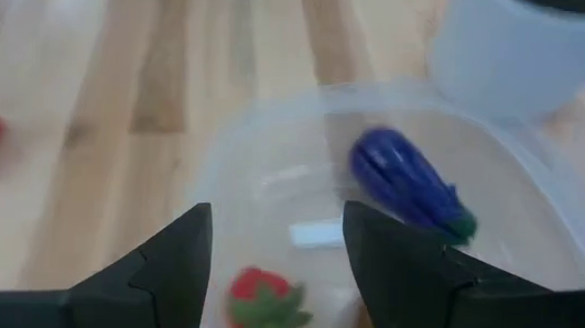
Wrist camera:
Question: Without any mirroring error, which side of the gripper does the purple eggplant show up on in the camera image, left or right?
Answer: Right

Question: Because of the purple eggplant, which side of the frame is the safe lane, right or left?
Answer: Left

